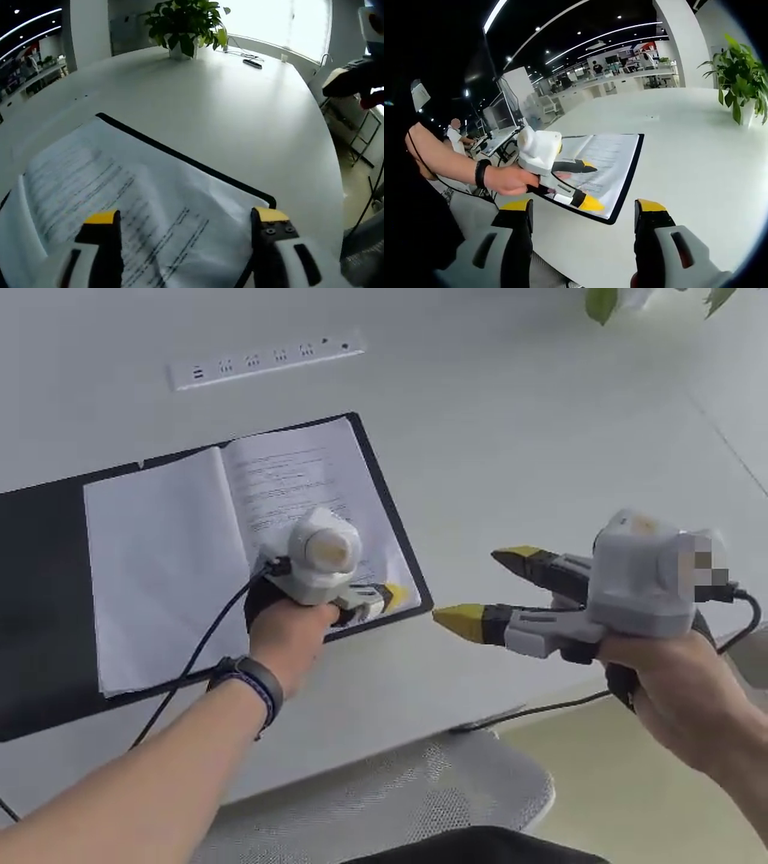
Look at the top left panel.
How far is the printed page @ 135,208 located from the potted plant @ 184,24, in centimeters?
Estimated: 61.2 centimeters.
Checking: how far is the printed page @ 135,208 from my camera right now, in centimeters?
11.8 centimeters.
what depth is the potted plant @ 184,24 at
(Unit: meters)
Maybe 0.437 meters.
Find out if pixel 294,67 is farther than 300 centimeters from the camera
nope
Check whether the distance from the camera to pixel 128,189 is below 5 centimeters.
nope
